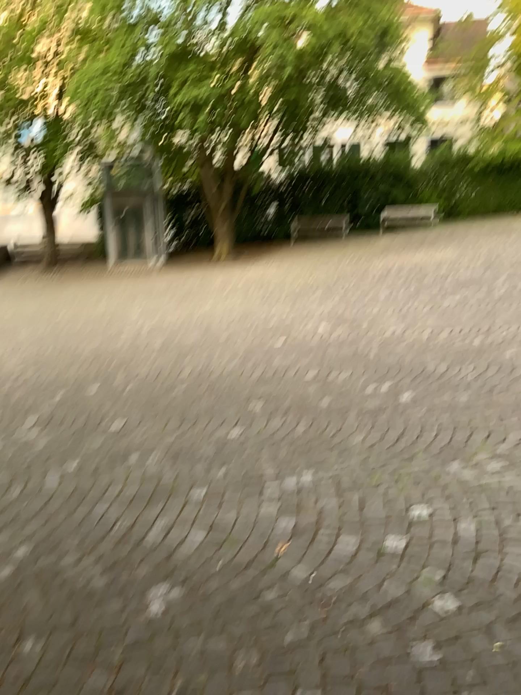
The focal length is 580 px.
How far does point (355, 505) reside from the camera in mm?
3041

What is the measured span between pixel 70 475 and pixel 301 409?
5.82 ft

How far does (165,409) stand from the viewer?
15.9ft

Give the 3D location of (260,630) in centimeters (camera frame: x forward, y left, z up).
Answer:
(226, 0, -111)

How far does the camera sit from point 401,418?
418 cm

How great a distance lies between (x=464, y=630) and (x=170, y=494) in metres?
1.76

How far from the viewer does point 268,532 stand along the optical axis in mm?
2881

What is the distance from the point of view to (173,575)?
2.62 meters

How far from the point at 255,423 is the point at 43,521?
1677 millimetres

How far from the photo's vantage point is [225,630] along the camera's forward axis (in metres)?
2.28

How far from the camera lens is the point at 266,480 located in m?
3.41

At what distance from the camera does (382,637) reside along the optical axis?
2.15 meters

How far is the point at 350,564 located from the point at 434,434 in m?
1.52

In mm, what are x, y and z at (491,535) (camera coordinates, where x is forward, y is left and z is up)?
(2676, -1063, -876)

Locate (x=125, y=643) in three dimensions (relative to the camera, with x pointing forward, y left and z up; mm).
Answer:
(2258, 534, -1163)

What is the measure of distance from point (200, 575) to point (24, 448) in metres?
2.26

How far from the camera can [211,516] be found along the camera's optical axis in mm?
3078

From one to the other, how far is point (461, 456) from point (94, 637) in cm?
226
